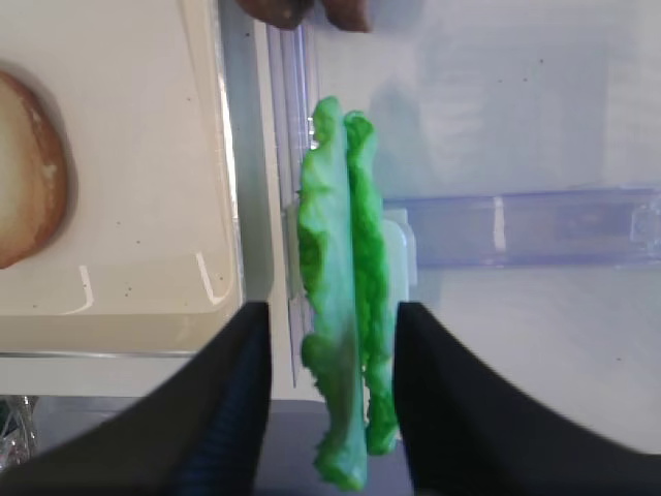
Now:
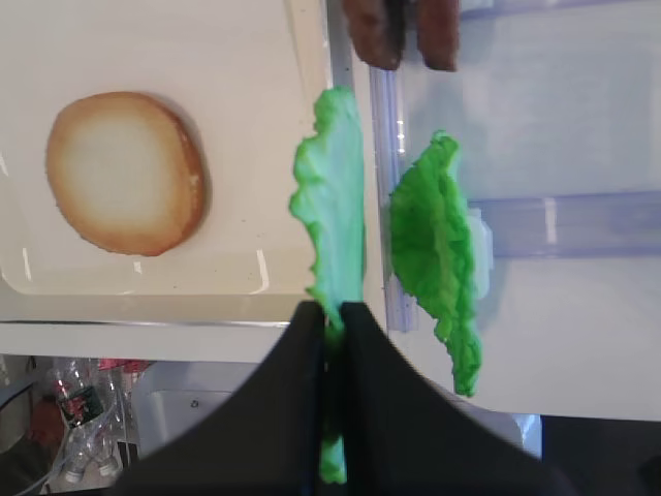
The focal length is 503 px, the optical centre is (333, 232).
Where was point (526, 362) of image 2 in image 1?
hidden
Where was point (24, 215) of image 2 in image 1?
out of view
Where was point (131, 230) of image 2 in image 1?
out of view
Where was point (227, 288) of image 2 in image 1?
[103, 308]
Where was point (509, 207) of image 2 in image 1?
[444, 208]
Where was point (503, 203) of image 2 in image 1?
[436, 203]
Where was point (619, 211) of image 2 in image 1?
[570, 213]
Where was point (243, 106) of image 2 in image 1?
[114, 78]
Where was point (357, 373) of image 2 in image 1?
on the gripper
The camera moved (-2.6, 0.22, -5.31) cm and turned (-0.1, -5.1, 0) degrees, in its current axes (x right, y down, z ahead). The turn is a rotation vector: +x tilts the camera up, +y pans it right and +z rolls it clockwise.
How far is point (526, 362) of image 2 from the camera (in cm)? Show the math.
Match in image 1: hidden, so can't triangulate
Depth by eye ≈ 29.4 cm
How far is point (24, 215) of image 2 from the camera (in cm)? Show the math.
Match in image 1: out of view, so can't triangulate
Depth by eye ≈ 33.6 cm
